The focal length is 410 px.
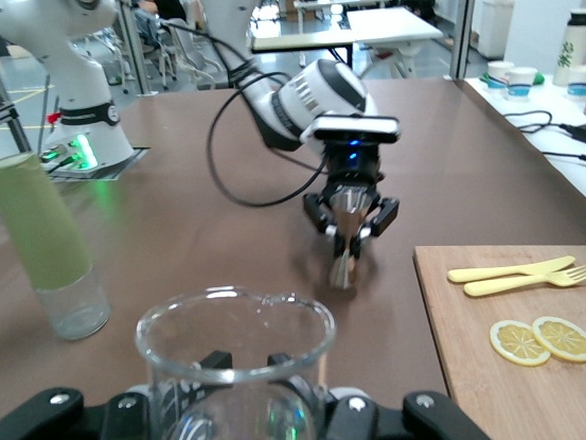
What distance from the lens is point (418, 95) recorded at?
1309 mm

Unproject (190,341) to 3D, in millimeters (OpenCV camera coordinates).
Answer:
(-36, 43, 144)

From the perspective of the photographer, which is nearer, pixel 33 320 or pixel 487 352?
pixel 487 352

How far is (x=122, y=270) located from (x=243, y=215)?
22.9 cm

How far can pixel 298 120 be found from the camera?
0.592 metres

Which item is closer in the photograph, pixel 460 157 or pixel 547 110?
pixel 460 157

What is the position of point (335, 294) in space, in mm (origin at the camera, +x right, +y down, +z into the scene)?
(57, 100, 555)

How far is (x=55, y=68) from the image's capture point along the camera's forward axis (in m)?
0.828

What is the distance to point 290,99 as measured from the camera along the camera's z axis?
0.588m

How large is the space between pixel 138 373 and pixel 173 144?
741mm

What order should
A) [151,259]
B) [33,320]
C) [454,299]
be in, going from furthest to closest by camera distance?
[151,259]
[33,320]
[454,299]

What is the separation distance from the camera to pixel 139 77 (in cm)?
154.5

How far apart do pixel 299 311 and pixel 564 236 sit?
0.632m

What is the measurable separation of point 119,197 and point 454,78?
120.0 centimetres

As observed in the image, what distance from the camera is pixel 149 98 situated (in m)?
1.522

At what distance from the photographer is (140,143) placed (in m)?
1.109

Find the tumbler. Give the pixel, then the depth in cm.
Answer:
(227, 399), 9.9 cm

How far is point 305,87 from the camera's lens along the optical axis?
22.60 inches
